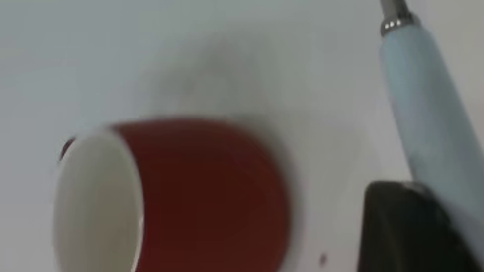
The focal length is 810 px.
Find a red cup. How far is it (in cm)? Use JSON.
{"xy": [173, 217], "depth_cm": 34.0}
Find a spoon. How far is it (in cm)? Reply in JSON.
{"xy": [447, 158], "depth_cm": 11.9}
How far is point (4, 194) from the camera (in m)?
0.632
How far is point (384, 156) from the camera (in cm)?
34.7
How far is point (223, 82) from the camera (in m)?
0.436
